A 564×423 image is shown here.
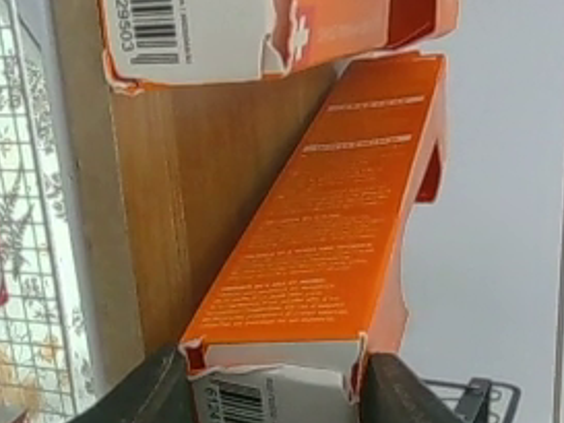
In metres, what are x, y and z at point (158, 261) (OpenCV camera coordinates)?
(-0.023, 0.009, 0.151)

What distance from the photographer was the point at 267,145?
19.6 cm

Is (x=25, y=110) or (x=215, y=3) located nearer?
(x=215, y=3)

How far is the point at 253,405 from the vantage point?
0.13 m

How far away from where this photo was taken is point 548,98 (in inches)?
18.98

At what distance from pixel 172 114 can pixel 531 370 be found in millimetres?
685

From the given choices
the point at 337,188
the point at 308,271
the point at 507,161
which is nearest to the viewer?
the point at 308,271

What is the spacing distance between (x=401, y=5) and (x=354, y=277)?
104mm

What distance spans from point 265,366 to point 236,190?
60 mm

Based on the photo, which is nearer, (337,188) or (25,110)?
(337,188)

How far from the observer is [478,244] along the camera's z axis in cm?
62.1

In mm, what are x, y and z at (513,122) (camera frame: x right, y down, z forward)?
(143, -54, 505)

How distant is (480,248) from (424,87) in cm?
42.5

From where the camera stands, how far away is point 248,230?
17.0cm

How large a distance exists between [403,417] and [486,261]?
54.9 centimetres

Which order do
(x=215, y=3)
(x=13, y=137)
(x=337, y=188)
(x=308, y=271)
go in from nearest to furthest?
1. (x=215, y=3)
2. (x=308, y=271)
3. (x=337, y=188)
4. (x=13, y=137)

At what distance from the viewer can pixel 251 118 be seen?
0.19m

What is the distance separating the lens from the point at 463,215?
594mm

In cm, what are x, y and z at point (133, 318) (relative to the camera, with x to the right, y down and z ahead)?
(-2.7, 1.9, 14.4)

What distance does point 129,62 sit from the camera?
0.13m

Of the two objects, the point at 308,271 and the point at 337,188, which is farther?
the point at 337,188

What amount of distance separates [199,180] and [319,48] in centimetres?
4.3

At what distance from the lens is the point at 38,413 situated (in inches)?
19.74
